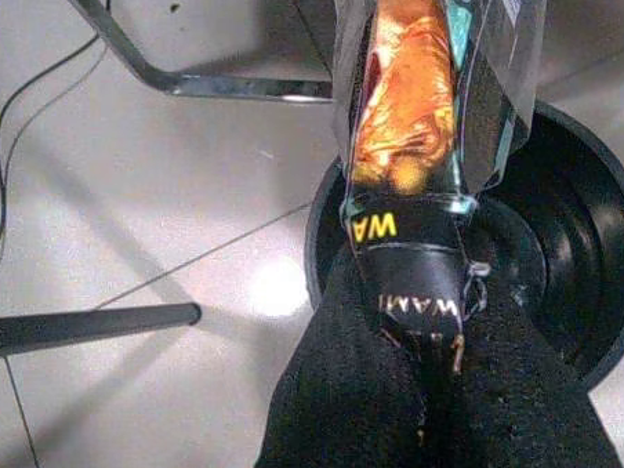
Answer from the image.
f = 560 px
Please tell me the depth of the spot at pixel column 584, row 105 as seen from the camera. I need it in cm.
approx. 60.2 centimeters
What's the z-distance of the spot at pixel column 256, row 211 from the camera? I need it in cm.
approx. 65.8 centimeters
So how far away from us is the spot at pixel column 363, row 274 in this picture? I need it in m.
approx. 0.071 meters
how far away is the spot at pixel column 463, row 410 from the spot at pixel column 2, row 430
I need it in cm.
approx. 77.0 centimeters
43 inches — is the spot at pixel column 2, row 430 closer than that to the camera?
yep
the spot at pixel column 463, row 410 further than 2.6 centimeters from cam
yep
